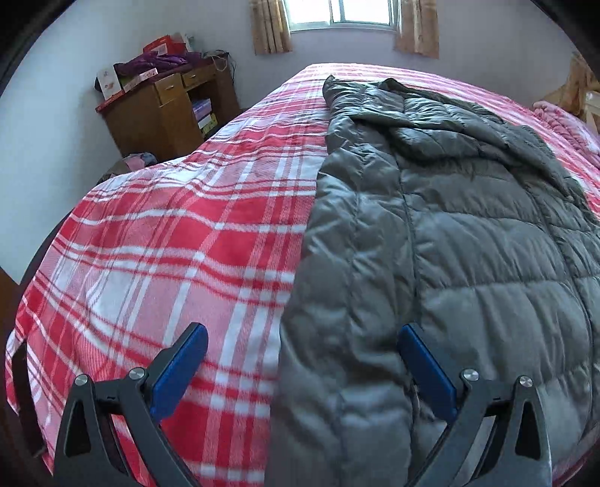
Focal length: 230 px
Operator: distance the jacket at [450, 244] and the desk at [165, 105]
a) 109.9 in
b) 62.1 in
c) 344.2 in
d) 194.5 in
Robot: b
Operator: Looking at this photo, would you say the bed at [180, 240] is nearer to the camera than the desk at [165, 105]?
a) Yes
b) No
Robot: a
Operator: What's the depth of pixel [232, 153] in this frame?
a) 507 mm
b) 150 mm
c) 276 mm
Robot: c
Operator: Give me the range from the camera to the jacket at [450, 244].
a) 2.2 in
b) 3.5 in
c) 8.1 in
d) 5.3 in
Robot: d
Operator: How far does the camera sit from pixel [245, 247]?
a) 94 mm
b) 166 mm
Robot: b
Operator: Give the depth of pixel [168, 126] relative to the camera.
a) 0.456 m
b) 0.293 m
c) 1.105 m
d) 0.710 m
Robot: c
